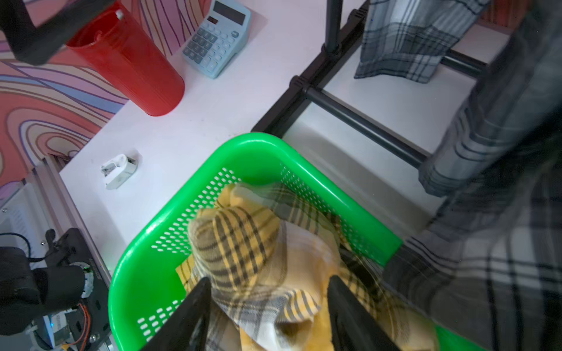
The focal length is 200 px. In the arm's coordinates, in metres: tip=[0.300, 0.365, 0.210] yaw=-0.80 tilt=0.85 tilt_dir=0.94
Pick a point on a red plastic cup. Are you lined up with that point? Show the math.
Red plastic cup: pixel (112, 43)
Going straight down, the gripper lands at: (291, 278)
Error right in the image ≈ -0.252 m
Error up in the image ≈ 0.282 m
Image right, in the arm's axes = (cos(yaw), sin(yaw)) = (cos(-0.80), sin(-0.80)) = (0.697, -0.717)
Image up, in the arm's axes = (-sin(yaw), cos(yaw)) = (0.717, 0.697)
Move = error right × image right + error up × image up = -0.252 × (0.697, -0.717) + 0.282 × (0.717, 0.697) = (0.027, 0.377) m
New position = tip + move = (0.300, 0.365) + (0.027, 0.377) = (0.327, 0.742) m
Length of the move = √(0.027² + 0.377²) = 0.378 m
Lined up (within 0.02 m)? 0.378 ≥ 0.02, so no
